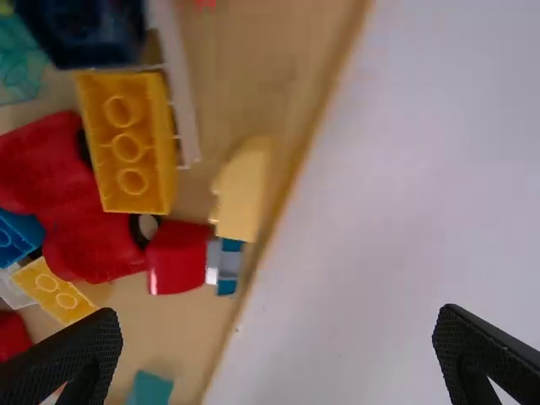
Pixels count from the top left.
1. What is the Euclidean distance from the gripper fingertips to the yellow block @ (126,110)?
The gap is 11.6 centimeters.
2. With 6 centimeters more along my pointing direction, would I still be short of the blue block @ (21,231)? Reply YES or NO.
YES
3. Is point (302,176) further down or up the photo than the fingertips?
In the photo, point (302,176) appears further up.
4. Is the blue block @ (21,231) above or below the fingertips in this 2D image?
The blue block @ (21,231) appears above the fingertips in the 2D image.
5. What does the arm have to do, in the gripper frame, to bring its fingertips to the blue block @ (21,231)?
It's 14.6 centimeters to the left, 2.2 centimeters down and 9.0 centimeters forward.
